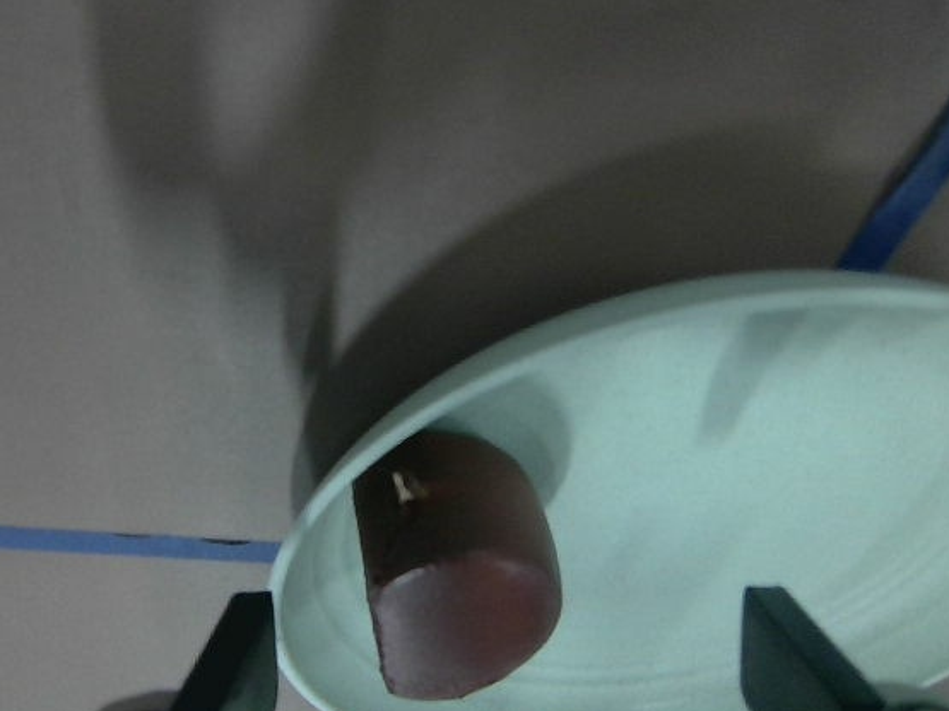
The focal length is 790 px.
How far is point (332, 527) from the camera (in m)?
0.177
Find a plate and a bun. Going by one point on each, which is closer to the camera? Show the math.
Plate: pixel (746, 479), depth ≈ 19.3 cm
Bun: pixel (457, 573), depth ≈ 14.4 cm
Comparison: 14.4 < 19.3
Answer: bun
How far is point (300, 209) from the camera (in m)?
0.137
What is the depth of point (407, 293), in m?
0.151
